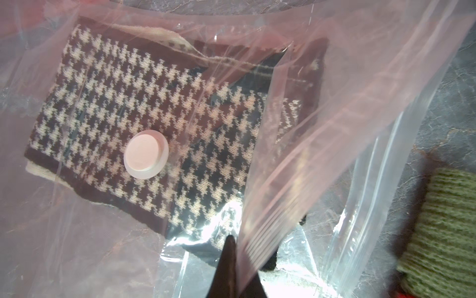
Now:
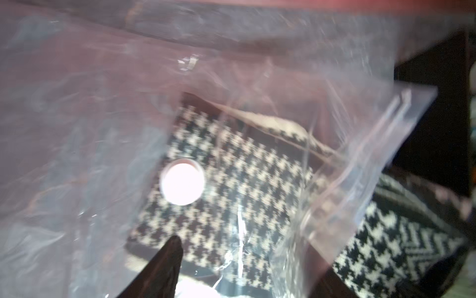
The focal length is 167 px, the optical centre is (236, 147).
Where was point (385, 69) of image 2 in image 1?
out of view
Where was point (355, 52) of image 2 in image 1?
out of view
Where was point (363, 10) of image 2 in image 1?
out of view
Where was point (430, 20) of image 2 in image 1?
out of view
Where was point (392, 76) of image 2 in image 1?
out of view
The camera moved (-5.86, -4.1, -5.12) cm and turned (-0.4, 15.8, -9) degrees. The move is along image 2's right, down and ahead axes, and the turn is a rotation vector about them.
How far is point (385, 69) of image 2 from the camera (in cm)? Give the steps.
Same point in image 1: out of view, so can't triangulate
Estimated depth ≈ 31.1 cm
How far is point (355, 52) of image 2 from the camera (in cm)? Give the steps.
Same point in image 1: out of view, so can't triangulate
Estimated depth ≈ 30.5 cm
